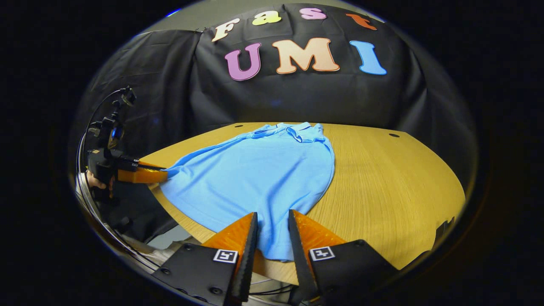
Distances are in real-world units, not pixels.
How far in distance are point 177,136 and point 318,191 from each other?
1.08 metres

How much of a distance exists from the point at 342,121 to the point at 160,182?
848mm

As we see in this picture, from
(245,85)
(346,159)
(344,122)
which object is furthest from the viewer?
(245,85)

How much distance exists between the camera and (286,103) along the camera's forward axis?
0.75 meters

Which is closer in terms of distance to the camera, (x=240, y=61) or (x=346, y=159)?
(x=346, y=159)

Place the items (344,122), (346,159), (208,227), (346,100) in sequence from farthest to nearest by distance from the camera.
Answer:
(344,122) > (346,100) > (346,159) > (208,227)

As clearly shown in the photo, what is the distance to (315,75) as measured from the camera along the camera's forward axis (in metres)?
0.60

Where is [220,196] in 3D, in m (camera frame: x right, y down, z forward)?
(-0.086, 0.075, 0.204)

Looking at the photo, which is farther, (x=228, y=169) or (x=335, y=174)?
(x=228, y=169)

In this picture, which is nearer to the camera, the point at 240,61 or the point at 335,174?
the point at 335,174

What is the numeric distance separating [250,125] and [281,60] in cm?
50.2

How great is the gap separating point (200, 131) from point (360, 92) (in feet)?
3.95

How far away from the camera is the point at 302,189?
0.21m

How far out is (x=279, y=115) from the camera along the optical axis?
2.650ft

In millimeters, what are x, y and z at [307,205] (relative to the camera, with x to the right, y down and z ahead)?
(48, 76, 171)

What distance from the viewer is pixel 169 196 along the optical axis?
0.644ft

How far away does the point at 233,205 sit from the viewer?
0.604 feet

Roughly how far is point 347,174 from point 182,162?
40.8 centimetres

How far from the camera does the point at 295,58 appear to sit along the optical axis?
0.58 metres

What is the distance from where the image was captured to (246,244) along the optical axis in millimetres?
82

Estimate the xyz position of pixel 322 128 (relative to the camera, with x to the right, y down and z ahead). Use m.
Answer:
(0.208, -0.131, 0.531)

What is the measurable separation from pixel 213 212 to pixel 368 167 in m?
0.31

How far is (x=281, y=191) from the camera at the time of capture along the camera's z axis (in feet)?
0.69
